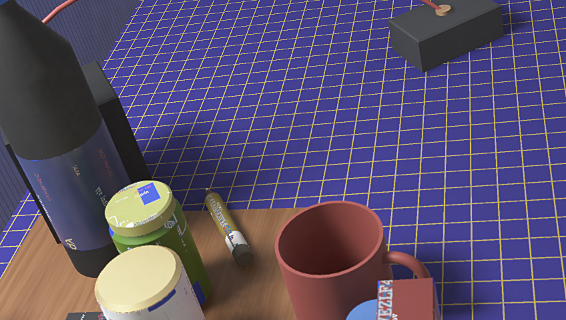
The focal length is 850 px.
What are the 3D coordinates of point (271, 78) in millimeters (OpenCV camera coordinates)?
(-15, -105, 1096)

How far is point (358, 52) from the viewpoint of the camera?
3.601 ft

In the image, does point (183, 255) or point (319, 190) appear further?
point (319, 190)

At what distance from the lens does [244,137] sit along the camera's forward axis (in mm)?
1005

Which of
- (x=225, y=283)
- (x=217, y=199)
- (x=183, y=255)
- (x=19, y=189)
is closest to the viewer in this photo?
(x=183, y=255)

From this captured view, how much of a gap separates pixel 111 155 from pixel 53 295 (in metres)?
0.163

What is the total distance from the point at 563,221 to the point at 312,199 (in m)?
0.252

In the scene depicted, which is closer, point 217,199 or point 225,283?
point 225,283

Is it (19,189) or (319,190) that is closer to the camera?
(319,190)

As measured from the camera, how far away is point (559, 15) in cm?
105.8

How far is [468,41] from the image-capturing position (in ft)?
3.372

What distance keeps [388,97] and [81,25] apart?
37.86 inches

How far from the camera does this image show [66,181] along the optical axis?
0.787 m

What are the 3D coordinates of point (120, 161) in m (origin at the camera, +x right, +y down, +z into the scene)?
(-0.160, 0.002, 0.836)

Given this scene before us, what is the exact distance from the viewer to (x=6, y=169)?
1471 millimetres

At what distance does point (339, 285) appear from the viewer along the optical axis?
26.57 inches

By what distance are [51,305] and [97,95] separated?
21.7 cm

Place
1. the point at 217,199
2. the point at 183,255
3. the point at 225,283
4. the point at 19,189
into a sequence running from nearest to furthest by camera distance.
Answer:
the point at 183,255, the point at 225,283, the point at 217,199, the point at 19,189

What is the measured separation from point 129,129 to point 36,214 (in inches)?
7.05

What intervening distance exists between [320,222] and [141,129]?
1.291 ft

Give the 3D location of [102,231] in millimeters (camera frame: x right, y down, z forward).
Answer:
(-176, 70, 830)

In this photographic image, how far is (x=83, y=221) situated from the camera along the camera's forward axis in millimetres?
817

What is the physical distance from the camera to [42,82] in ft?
2.396
